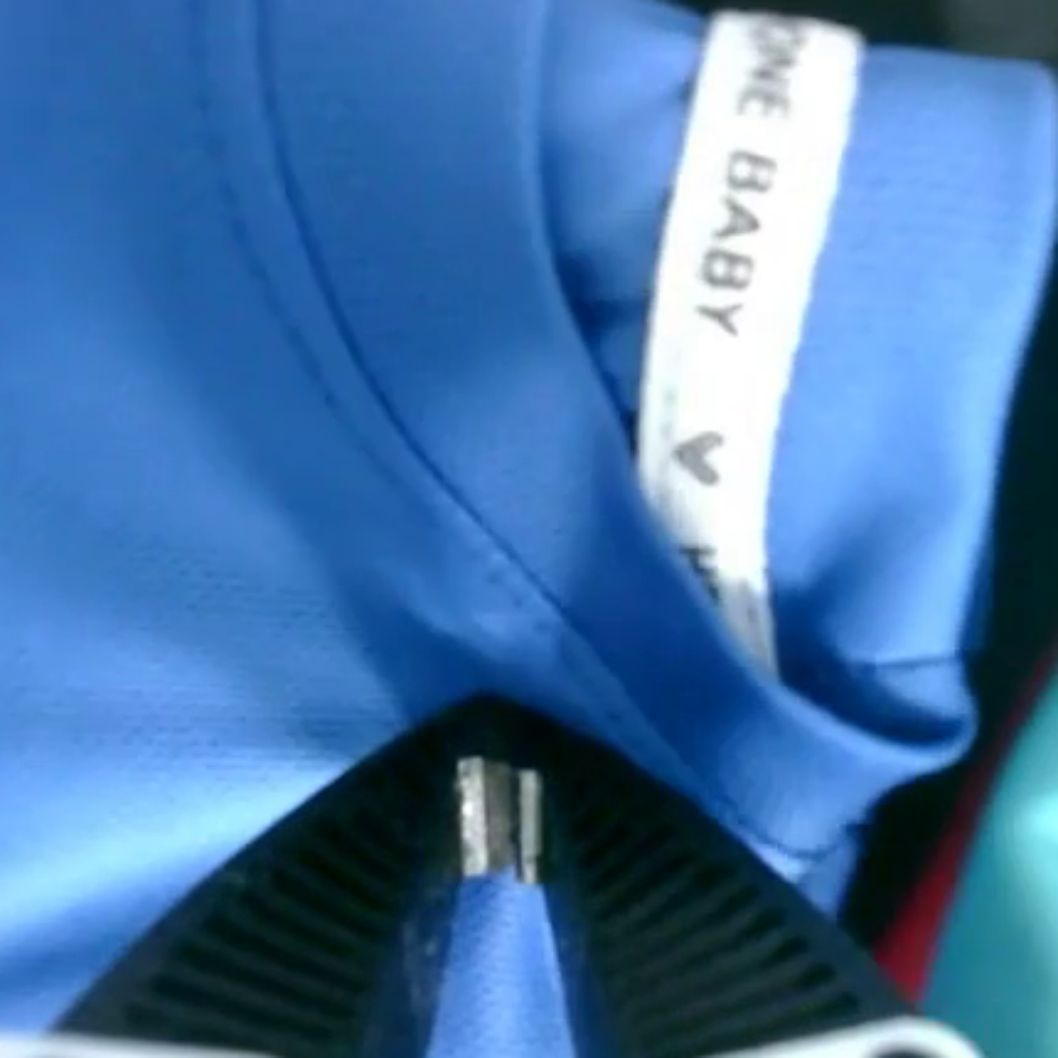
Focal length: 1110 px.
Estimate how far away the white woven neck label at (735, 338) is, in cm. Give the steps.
Physical size ≈ 1.5 cm
Opposite edges: (647, 327), (795, 347)
Size in the image = √((795 − 647)² + (347 − 327)²) = 149 px
Depth = focal length × physical size / size in the image = 1110 × 1.5 / 149 = 11.2 cm
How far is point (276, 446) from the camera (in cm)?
12.1
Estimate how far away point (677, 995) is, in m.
0.08
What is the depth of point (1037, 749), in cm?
9.2
